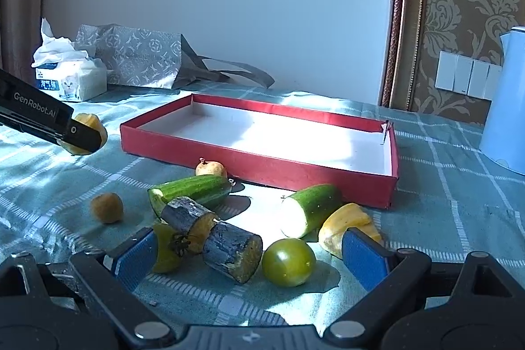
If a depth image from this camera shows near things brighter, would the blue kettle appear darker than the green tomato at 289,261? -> yes
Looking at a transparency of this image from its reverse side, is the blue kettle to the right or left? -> left
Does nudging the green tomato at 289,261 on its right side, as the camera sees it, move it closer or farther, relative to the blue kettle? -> farther
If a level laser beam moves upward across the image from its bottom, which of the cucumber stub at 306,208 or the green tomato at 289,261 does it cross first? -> the green tomato
